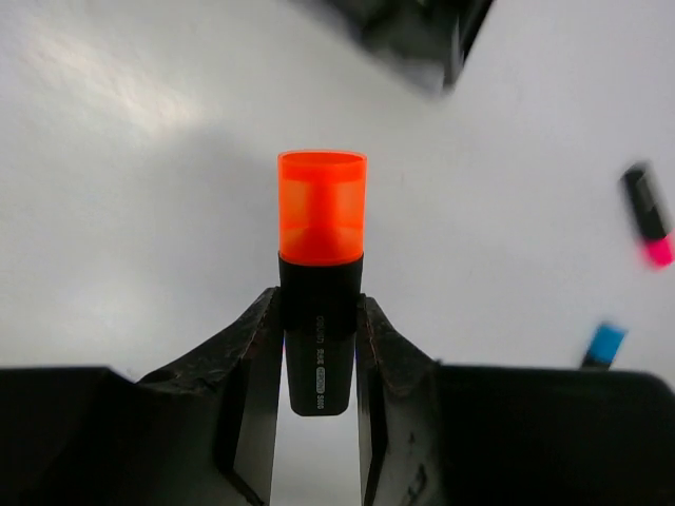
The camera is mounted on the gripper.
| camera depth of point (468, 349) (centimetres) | 35.4 |
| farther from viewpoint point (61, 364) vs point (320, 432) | point (320, 432) |
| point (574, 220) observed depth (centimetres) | 36.0 |
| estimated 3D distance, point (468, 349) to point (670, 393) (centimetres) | 33.9 |
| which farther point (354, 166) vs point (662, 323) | point (662, 323) |
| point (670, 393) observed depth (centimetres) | 3.3 |
